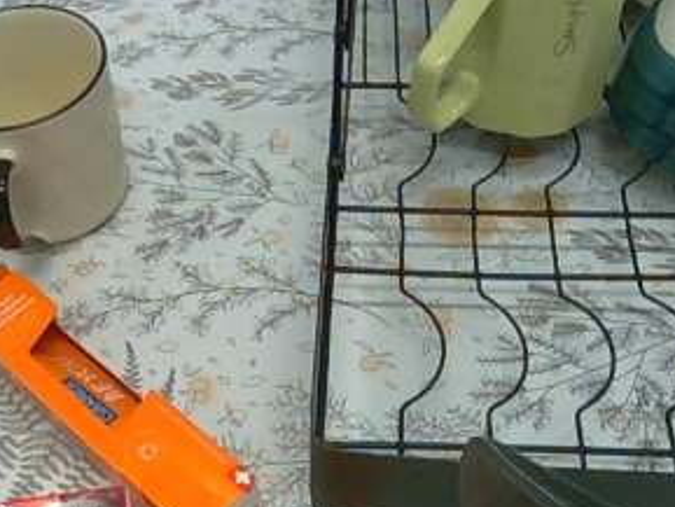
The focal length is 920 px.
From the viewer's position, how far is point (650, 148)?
1.538 ft

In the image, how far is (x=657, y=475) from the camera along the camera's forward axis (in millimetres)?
315

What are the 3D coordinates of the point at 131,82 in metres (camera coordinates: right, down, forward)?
(-0.123, -0.101, 0.547)

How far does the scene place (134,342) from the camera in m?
0.428

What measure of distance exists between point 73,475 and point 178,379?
0.065 metres

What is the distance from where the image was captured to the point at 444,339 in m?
0.407

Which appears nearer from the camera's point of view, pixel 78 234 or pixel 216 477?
pixel 216 477

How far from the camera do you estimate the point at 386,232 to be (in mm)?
468

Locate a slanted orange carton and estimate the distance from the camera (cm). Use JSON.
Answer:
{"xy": [101, 405], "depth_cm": 37.1}

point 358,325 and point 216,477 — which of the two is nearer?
point 216,477

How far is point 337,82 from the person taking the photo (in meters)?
0.463

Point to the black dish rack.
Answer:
(592, 475)

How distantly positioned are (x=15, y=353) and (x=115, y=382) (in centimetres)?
4.6

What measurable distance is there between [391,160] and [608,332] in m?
0.143

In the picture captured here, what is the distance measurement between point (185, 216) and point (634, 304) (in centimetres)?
22.3

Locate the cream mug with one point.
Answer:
[26,124]

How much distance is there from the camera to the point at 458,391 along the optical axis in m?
0.413

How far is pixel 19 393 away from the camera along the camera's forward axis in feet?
1.337

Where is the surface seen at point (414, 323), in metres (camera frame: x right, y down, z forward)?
(0.035, 0.033, 0.436)

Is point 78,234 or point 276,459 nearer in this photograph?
point 276,459
